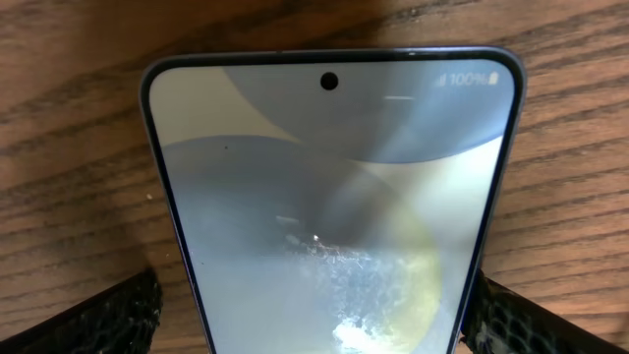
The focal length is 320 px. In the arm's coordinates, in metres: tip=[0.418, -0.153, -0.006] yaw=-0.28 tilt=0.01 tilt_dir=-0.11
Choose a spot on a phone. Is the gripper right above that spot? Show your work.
Phone: at (330, 150)
Spot straight below the gripper: (312, 290)
Offset right in the image ≈ 0.004 m
Offset up in the image ≈ 0.048 m
Image right, in the arm's axes = (cos(yaw), sin(yaw)) = (cos(-0.28), sin(-0.28)) = (0.961, -0.276)
Image up, in the arm's axes = (-sin(yaw), cos(yaw)) = (0.276, 0.961)
Move = offset right × image right + offset up × image up = 0.004 × (0.961, -0.276) + 0.048 × (0.276, 0.961) = (0.017, 0.045) m
Goal = tip + move = (0.418, -0.153) + (0.017, 0.045) = (0.435, -0.108) m
Length of the move = √(0.017² + 0.045²) = 0.048 m
Lined up (within 0.02 m)? 0.048 ≥ 0.02, so no
